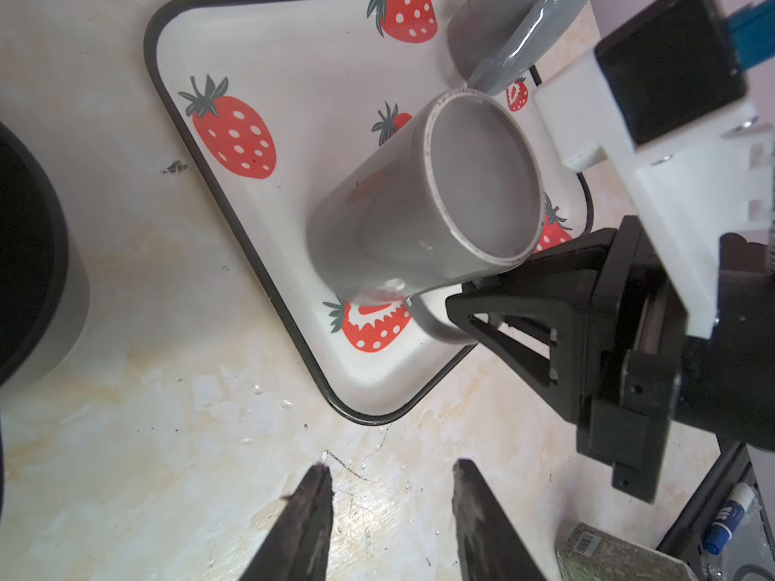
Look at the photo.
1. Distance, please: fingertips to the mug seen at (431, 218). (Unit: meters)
About 0.090 m straight-line.
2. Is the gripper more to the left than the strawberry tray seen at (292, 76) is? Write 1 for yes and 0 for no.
0
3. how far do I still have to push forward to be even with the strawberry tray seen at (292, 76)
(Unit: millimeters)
The strawberry tray seen at (292, 76) is 218 mm ahead.
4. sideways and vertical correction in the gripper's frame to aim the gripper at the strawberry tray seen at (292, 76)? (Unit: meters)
Aligning the claw with the strawberry tray seen at (292, 76) in the tool frame takes 0.063 m to the left and 0.096 m up.
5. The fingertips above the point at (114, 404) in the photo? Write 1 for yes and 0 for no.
0.
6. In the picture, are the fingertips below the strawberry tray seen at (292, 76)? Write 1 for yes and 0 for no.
1.
